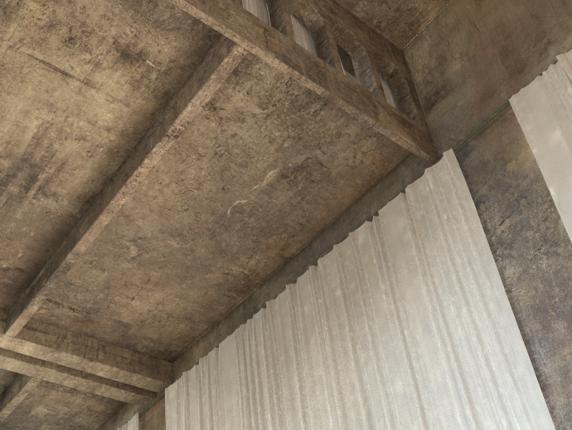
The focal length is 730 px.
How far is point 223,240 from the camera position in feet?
41.1

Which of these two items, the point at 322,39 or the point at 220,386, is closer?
the point at 322,39

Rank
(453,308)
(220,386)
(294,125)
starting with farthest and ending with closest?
1. (220,386)
2. (294,125)
3. (453,308)

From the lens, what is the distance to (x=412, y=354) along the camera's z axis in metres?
9.69

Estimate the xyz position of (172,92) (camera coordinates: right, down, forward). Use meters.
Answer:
(-1.56, -1.66, 10.27)

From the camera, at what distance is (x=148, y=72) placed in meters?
10.00

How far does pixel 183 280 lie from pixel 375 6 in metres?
5.62

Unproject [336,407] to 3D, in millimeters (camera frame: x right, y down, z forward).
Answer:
(743, 2759, 10299)

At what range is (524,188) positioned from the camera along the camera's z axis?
9.56 metres

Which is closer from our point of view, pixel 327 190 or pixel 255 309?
pixel 327 190

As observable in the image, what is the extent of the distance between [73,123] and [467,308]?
5.96 m

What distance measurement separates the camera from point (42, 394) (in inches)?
609

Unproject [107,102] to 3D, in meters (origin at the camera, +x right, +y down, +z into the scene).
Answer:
(-2.46, -1.53, 10.24)

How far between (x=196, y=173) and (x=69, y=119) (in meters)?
2.06

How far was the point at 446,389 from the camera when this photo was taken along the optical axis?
8972 millimetres

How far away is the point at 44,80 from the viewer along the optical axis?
9889mm

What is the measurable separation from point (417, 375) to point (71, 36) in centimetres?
620

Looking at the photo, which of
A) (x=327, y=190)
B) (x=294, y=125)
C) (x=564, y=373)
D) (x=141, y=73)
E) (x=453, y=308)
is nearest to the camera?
(x=564, y=373)

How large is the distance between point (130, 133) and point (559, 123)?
5.75 m

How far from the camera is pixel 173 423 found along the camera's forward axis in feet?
45.3

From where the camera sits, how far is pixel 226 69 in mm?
9457

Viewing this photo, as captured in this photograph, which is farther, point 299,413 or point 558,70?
point 299,413

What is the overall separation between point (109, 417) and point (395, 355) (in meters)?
9.17
